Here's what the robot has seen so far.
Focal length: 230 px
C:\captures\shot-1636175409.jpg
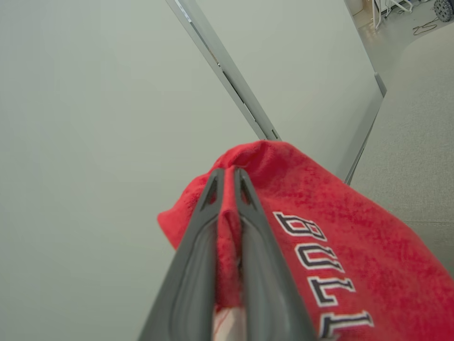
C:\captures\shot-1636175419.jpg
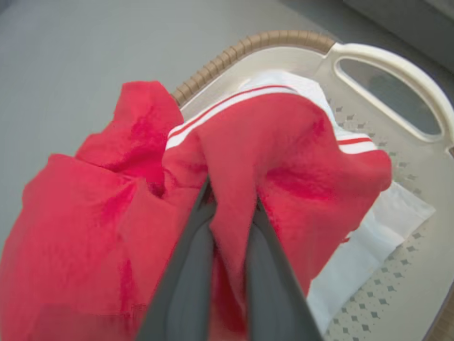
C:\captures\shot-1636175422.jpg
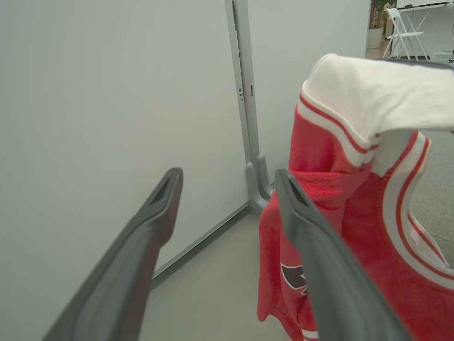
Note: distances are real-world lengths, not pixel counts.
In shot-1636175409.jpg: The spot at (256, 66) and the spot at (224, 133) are 270 millimetres apart.
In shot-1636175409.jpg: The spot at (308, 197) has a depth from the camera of 134 millimetres.
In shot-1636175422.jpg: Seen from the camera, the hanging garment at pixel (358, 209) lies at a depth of 173 millimetres.
